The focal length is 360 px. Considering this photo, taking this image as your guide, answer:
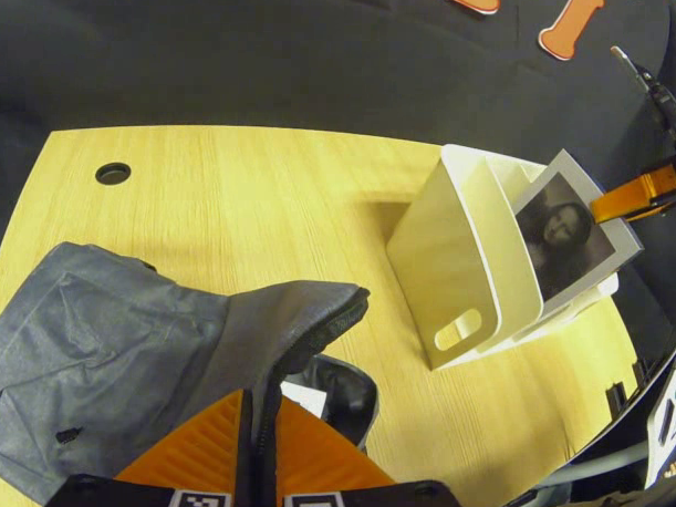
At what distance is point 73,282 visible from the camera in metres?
0.296

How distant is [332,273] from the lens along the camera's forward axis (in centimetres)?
49.9

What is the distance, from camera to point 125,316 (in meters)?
0.302

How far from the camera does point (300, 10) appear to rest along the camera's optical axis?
0.456 meters

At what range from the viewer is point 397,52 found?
55.8 cm

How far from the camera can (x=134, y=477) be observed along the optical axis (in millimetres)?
65

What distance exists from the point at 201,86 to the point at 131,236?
345mm

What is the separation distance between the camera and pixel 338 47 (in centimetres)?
54.7

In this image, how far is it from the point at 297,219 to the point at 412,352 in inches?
11.10

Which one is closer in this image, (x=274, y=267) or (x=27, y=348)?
(x=27, y=348)

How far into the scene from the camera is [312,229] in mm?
540

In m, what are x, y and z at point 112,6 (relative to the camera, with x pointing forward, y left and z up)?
(0.324, 0.304, 0.434)

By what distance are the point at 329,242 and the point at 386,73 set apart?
0.401m

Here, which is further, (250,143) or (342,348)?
(250,143)

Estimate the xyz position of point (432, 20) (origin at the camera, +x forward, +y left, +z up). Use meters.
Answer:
(0.477, -0.196, 0.448)

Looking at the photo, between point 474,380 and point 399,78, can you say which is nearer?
point 474,380

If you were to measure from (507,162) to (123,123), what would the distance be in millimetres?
688

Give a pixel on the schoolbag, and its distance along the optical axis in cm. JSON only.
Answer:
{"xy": [122, 355], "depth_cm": 27.9}
